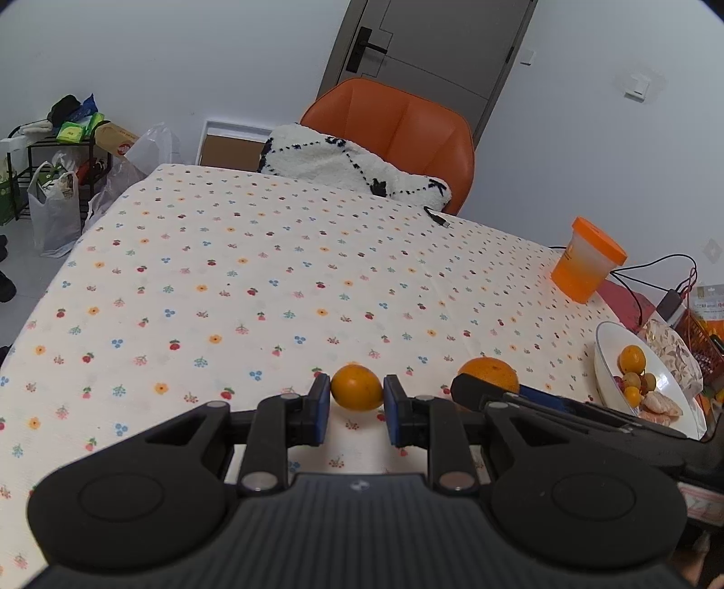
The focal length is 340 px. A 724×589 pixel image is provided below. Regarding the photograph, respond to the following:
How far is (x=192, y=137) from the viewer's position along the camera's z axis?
4.359 feet

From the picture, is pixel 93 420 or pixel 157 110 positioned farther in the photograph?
pixel 157 110

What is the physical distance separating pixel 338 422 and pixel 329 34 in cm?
159.9

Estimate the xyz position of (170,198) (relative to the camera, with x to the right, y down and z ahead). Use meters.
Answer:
(-0.193, -0.107, 0.296)

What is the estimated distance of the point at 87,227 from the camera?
1074 mm

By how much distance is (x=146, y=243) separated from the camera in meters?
0.234

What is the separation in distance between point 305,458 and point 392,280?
18.9 centimetres

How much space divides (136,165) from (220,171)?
1139mm

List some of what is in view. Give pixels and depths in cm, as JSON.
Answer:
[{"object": "orange chair", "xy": [397, 127], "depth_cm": 83.6}, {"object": "flowered tablecloth", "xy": [272, 272], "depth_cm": 25.9}, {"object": "small orange", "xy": [355, 388], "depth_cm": 14.8}, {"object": "bigger orange", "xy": [490, 372], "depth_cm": 19.8}, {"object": "white cushion", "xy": [344, 163], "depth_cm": 74.6}, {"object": "white plate", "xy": [601, 358], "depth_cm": 25.3}]

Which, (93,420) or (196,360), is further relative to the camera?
(196,360)

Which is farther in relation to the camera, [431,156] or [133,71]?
[133,71]

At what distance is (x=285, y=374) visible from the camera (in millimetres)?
191

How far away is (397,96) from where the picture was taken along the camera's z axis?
2.684ft

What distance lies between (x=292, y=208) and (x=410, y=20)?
146.6 centimetres

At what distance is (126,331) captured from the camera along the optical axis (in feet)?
0.557

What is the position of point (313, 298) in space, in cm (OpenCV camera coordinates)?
(-3.4, -0.3, 25.1)

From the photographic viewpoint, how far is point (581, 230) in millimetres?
399

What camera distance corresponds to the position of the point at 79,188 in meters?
1.091
